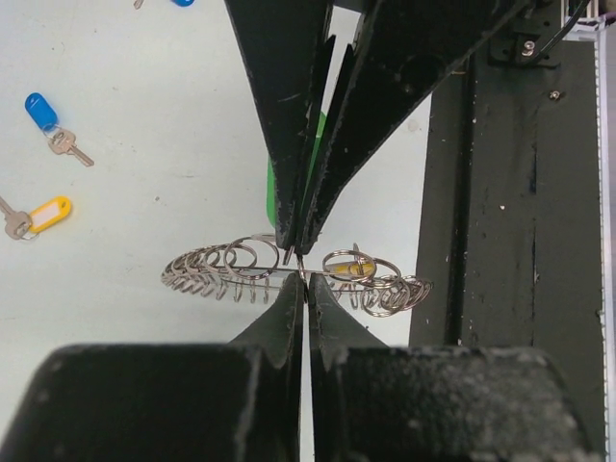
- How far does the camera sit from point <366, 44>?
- 6.8 centimetres
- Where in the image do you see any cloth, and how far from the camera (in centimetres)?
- Not in view
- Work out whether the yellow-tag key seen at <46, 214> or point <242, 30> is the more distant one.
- The yellow-tag key seen at <46, 214>
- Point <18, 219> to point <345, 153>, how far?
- 38.7 centimetres
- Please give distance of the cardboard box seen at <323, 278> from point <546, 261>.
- No cardboard box in view
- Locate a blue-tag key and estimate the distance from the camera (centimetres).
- <43, 114>, 37.3 centimetres
